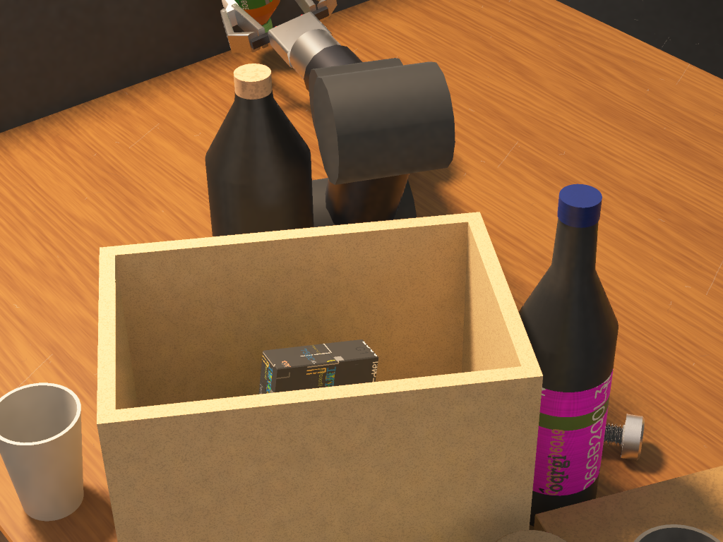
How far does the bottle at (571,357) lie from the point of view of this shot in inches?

38.8 inches

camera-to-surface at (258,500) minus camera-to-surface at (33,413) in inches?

-6.4 inches

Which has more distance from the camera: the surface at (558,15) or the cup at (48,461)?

the surface at (558,15)

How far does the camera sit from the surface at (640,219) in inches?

57.0 inches

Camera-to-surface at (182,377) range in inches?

43.9 inches

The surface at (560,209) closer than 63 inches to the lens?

yes

